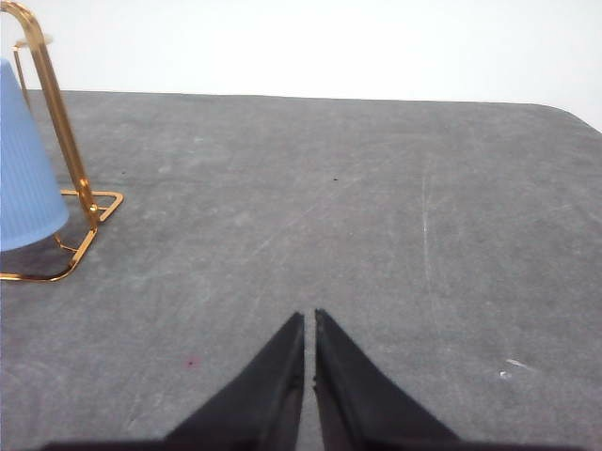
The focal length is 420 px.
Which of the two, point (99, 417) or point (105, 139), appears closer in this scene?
point (99, 417)

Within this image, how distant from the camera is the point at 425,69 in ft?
2.181

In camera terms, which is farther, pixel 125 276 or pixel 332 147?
pixel 332 147

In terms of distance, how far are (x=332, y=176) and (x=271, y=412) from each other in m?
0.399

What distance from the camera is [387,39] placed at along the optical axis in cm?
64.3

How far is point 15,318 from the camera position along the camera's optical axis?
10.95 inches

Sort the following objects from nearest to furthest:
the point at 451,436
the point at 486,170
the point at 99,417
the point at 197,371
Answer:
the point at 451,436 → the point at 99,417 → the point at 197,371 → the point at 486,170

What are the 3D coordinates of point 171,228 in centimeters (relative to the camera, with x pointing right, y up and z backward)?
(-11.9, -0.4, -36.8)

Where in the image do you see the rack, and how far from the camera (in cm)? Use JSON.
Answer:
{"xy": [58, 132], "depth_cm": 31.0}

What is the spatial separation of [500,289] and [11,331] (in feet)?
1.090

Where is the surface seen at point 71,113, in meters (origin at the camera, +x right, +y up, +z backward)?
(-0.334, 0.156, -0.601)

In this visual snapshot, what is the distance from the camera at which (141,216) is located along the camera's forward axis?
0.385m

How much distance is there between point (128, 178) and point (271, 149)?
0.538 ft

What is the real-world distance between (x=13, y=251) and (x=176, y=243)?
0.124m

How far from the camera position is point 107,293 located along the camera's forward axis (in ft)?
0.985

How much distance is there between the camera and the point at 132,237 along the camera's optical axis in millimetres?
357

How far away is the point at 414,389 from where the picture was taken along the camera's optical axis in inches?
9.53

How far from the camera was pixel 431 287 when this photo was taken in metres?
0.315
